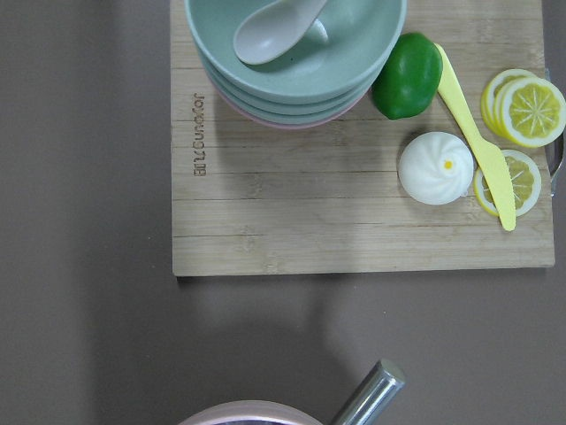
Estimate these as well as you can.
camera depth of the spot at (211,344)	0.36 m
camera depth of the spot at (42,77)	0.36 m
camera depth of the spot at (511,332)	0.37 m
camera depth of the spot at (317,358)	0.36 m
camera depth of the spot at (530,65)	0.36 m
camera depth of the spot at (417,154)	0.33 m
